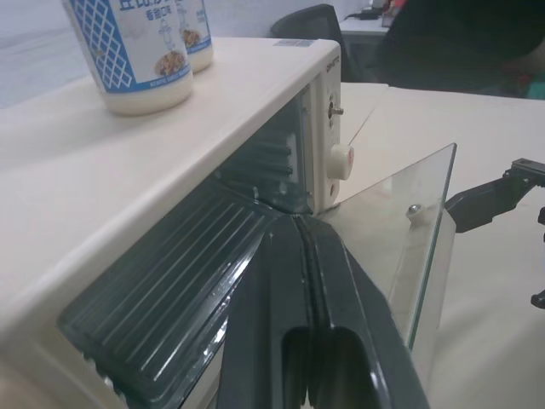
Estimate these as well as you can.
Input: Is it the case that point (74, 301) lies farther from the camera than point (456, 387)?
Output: no
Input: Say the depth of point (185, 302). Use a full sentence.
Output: From the viewpoint of this photo, point (185, 302) is 26.5 cm away.
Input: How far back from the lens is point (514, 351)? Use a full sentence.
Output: Point (514, 351) sits 25.2 cm from the camera.
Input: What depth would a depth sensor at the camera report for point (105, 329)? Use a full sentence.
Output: Point (105, 329) is at a depth of 24.9 cm.
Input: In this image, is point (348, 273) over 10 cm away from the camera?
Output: no
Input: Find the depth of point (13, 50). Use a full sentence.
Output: The estimated depth of point (13, 50) from the camera is 44.8 cm.
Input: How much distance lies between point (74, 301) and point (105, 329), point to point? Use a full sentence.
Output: Going straight from point (74, 301) to point (105, 329) covers 15.7 cm.
